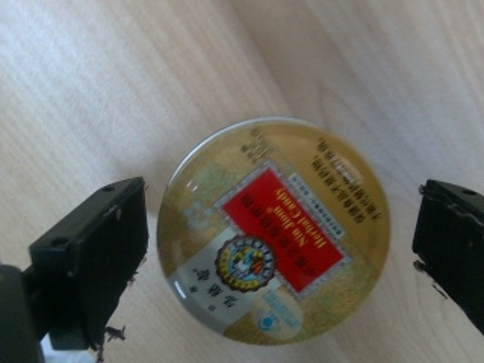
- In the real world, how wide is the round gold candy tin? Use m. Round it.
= 0.07
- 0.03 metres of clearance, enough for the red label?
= Yep
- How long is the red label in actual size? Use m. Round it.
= 0.04
